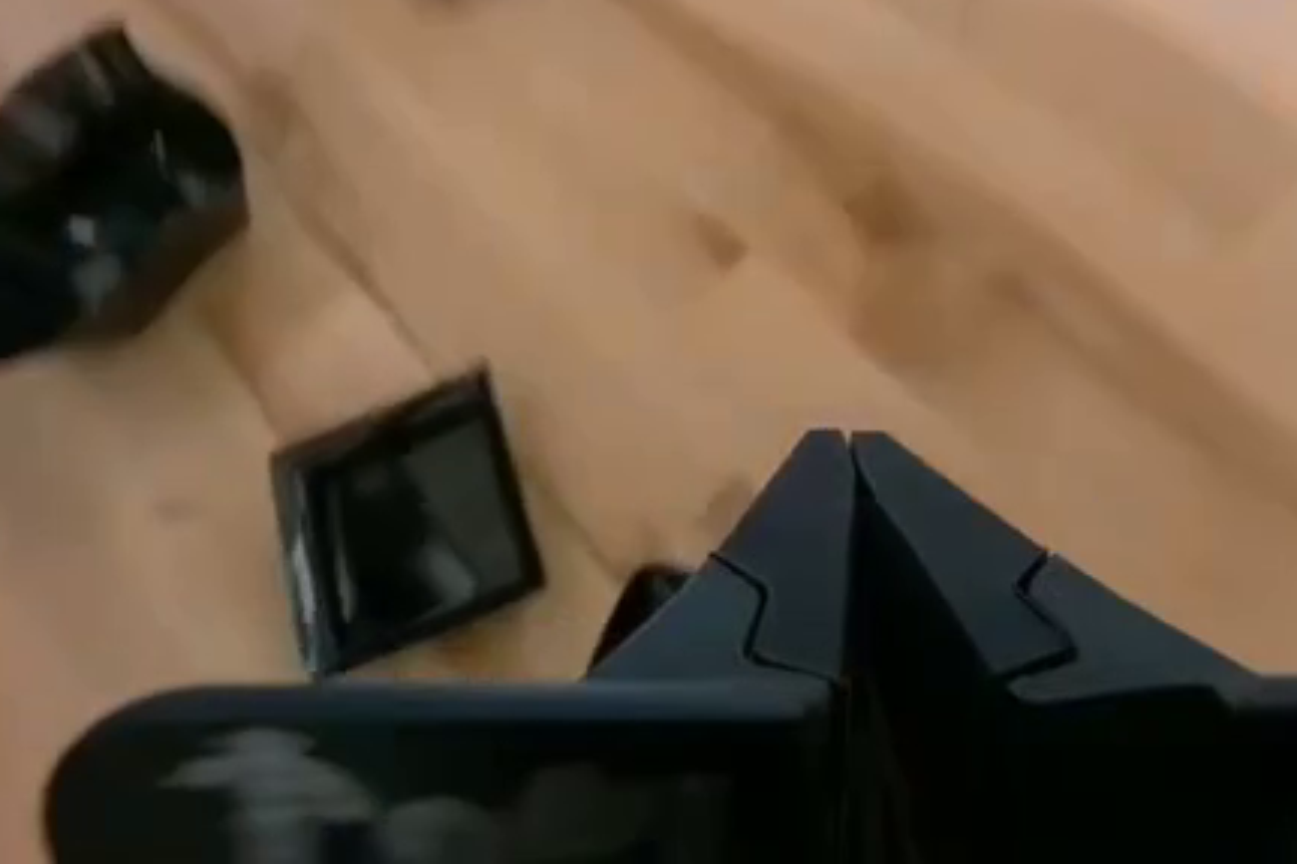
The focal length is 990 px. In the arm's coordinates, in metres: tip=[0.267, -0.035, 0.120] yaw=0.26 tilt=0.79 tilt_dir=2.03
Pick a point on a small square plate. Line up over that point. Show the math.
Small square plate: at (395, 489)
Where the gripper would land: (929, 624)
Gap right in the picture ≈ -0.136 m
Gap up in the picture ≈ 0.035 m
Picture right, in the arm's axes = (cos(yaw), sin(yaw)) = (cos(0.26), sin(0.26)) = (0.966, 0.257)
Picture up, in the arm's axes = (-sin(yaw), cos(yaw)) = (-0.257, 0.966)
Move = gap right × picture right + gap up × picture up = -0.136 × (0.966, 0.257) + 0.035 × (-0.257, 0.966) = (-0.140, -0.001) m
New position = tip + move = (0.267, -0.035) + (-0.140, -0.001) = (0.127, -0.036) m
Length of the move = √((-0.140)² + (-0.001)²) = 0.140 m
Lined up already (within 0.02 m)? 0.140 ≥ 0.02, so no
